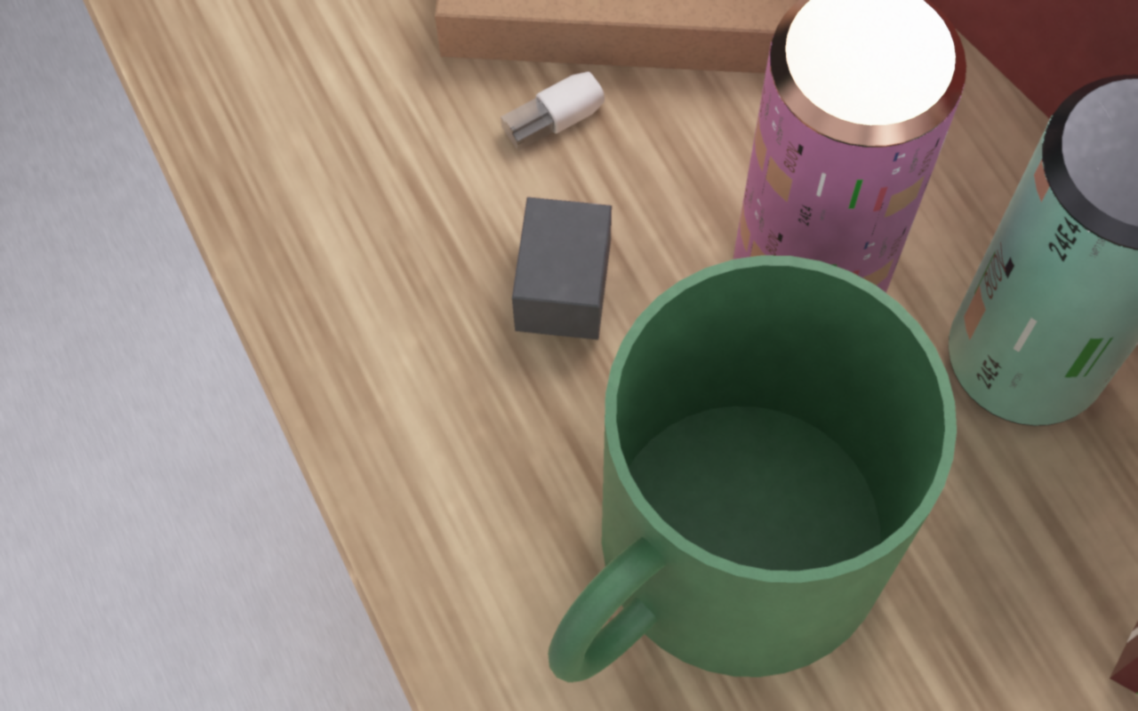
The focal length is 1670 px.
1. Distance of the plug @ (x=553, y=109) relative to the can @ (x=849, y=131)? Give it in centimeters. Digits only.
16.5
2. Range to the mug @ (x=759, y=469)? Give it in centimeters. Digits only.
54.0
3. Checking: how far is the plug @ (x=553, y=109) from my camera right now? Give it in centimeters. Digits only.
58.4
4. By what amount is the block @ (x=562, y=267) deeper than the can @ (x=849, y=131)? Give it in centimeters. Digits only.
10.2
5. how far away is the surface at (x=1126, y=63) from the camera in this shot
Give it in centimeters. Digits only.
54.0
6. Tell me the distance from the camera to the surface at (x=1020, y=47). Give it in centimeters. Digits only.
58.4
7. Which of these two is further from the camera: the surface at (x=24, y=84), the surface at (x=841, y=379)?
surface at (x=24, y=84)
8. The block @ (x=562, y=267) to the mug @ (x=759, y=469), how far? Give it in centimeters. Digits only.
9.1
